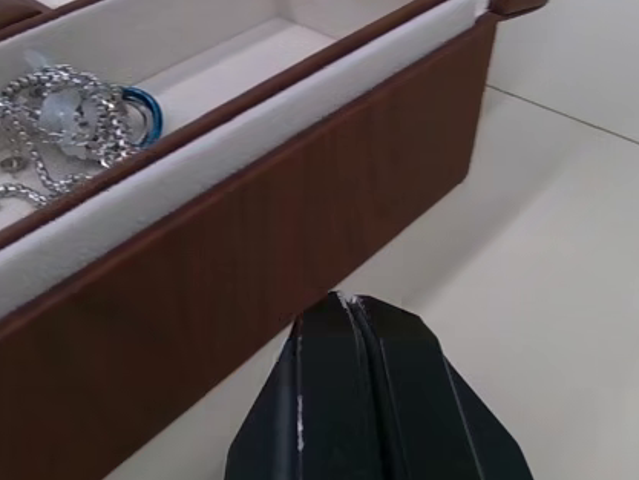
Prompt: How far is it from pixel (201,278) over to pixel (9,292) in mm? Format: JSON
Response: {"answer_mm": 38}

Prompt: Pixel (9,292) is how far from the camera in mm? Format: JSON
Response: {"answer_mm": 95}

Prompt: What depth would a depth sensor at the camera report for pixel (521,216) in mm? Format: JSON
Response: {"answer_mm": 194}

